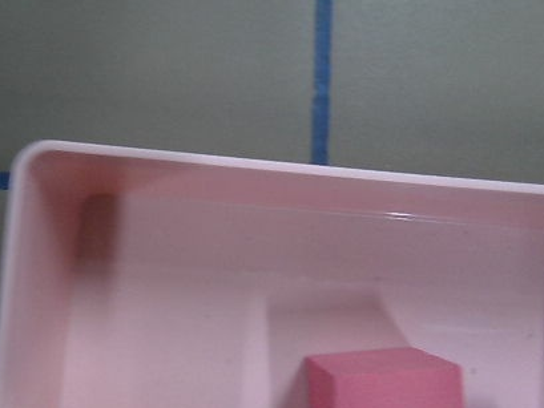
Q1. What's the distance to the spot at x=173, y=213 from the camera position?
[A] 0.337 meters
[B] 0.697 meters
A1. A

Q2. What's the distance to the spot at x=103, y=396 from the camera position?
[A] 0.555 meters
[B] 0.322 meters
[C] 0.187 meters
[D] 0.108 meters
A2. B

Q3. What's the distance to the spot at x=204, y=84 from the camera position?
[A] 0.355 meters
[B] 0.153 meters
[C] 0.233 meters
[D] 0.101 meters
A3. A

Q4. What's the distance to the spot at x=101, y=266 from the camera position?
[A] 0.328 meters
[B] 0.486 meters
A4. A

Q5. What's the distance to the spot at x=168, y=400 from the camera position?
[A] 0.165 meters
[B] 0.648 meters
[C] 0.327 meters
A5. C

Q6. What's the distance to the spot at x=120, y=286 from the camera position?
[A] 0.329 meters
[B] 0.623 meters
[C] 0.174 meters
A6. A

